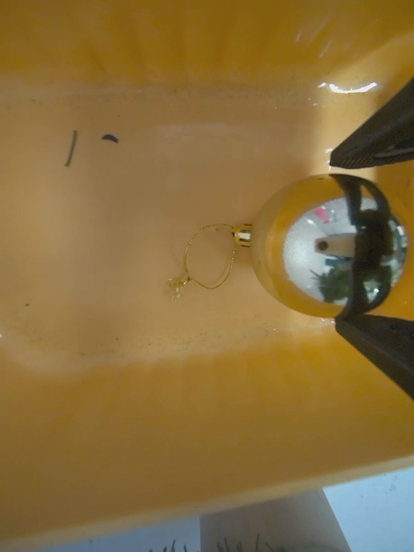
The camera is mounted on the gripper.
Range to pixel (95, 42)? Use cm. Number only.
9

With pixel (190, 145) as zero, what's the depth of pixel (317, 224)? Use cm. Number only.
-4

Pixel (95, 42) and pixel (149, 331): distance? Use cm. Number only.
13

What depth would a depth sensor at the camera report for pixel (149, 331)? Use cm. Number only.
13

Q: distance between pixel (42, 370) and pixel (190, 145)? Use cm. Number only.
13

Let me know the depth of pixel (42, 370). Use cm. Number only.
12

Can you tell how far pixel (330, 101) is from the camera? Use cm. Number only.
11

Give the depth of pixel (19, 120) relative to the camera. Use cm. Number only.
10

